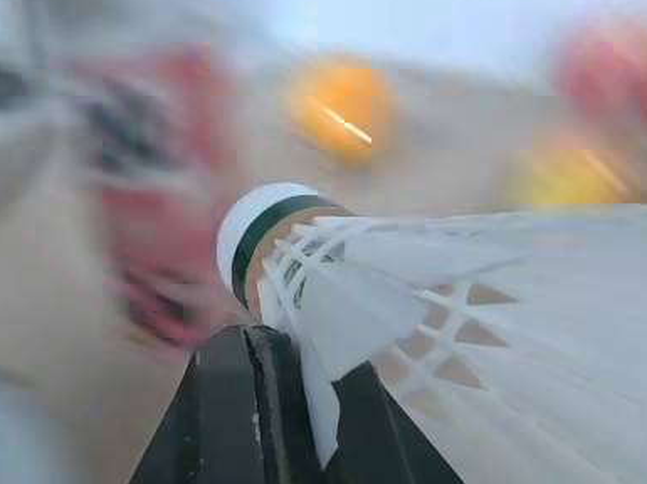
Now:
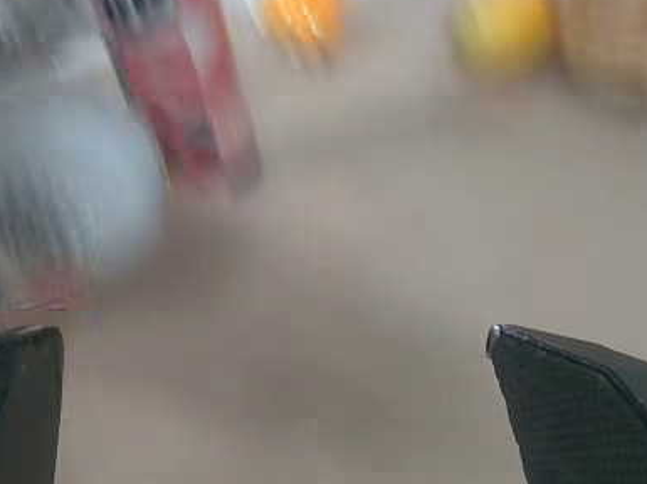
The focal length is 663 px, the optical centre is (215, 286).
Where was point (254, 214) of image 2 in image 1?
hidden
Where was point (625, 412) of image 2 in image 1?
on the gripper
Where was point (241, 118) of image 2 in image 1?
hidden
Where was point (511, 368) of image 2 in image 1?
on the gripper
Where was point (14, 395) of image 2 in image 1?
on the gripper
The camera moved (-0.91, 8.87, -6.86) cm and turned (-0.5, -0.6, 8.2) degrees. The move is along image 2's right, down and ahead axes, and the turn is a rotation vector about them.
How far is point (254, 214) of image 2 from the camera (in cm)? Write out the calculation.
In image 1: hidden, so can't triangulate
Depth by eye ~ 35.4 cm
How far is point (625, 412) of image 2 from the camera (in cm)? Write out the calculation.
In image 1: it moves with the camera, so can't triangulate
Depth by eye ~ 6.9 cm
